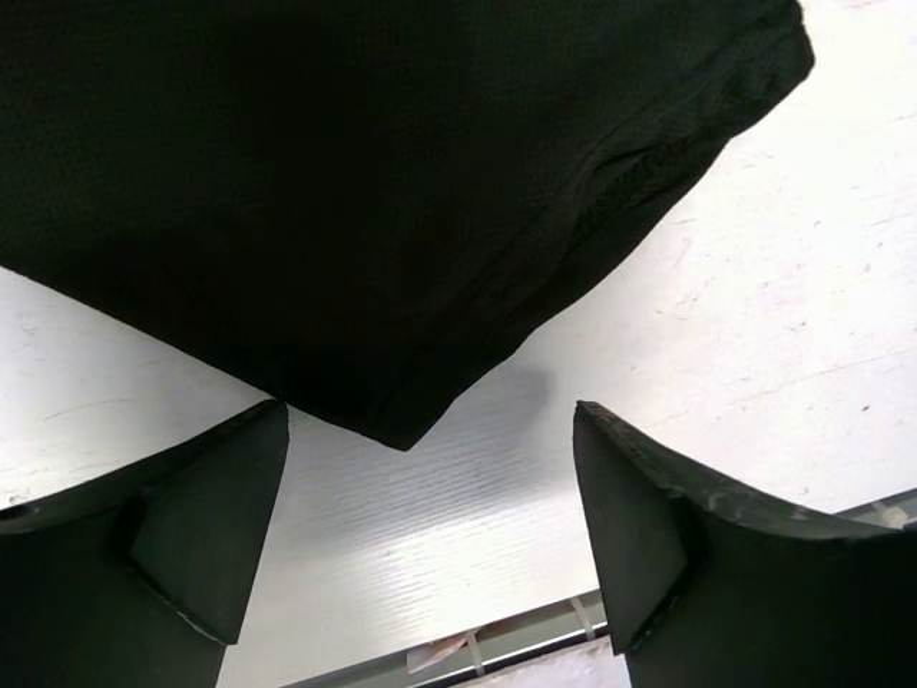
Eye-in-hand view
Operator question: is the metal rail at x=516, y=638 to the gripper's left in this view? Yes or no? No.
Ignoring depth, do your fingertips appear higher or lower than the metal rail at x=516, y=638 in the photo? Higher.
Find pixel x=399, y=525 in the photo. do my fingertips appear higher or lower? Higher.
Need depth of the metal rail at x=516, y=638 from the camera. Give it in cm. 24.9 centimetres.
